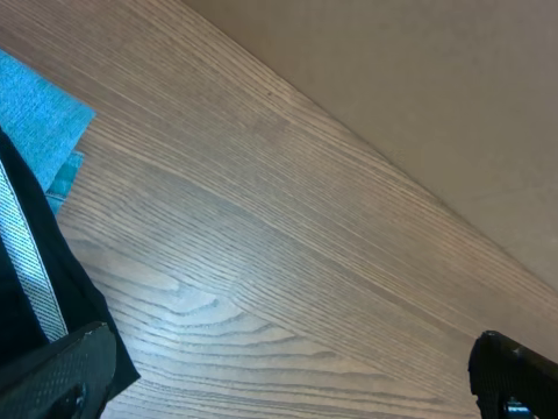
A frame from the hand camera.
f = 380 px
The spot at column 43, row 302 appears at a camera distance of 24 centimeters.
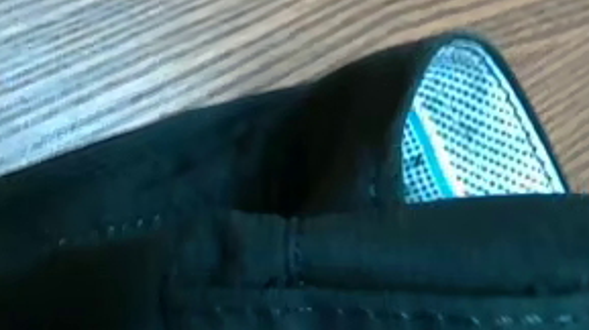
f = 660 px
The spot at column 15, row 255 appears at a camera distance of 14 centimeters.
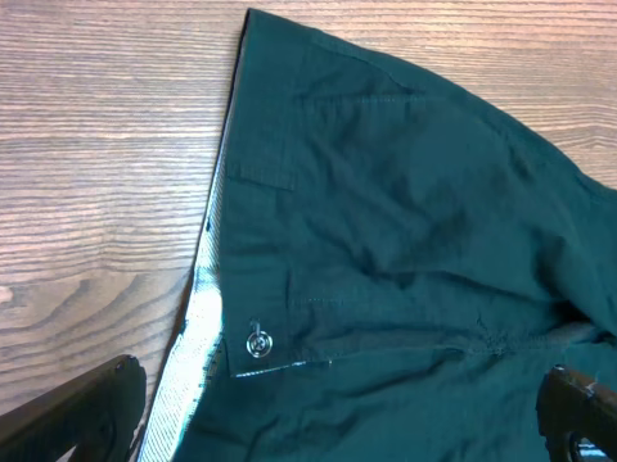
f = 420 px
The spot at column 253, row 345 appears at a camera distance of 25 centimeters.
